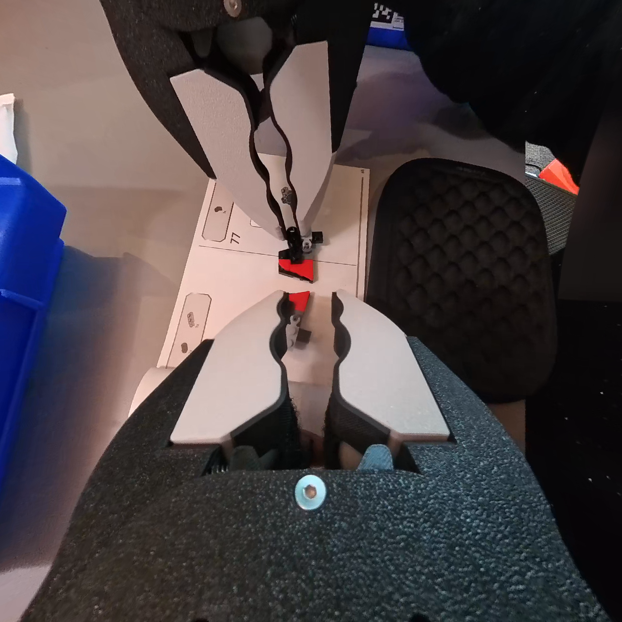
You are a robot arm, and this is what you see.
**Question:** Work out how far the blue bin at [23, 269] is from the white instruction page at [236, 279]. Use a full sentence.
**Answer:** Measured point to point, the blue bin at [23, 269] and the white instruction page at [236, 279] are 0.106 meters apart.

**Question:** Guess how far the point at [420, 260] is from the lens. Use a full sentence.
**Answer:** The estimated depth of the point at [420, 260] from the camera is 0.178 meters.

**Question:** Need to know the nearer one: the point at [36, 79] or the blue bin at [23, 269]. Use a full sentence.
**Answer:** In the comparison between the point at [36, 79] and the blue bin at [23, 269], the closer to the camera is the blue bin at [23, 269].

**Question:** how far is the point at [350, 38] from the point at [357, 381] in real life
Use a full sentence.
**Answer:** The straight-line distance between the point at [357, 381] and the point at [350, 38] is 0.131 meters.

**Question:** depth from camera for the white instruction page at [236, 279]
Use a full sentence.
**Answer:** The estimated depth of the white instruction page at [236, 279] from the camera is 0.183 meters.

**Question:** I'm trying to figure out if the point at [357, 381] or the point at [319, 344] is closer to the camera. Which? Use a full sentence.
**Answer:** Comparing the point at [357, 381] with the point at [319, 344], the nearer to the camera is the point at [357, 381].

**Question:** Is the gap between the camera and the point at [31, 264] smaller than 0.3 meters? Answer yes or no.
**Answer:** Yes

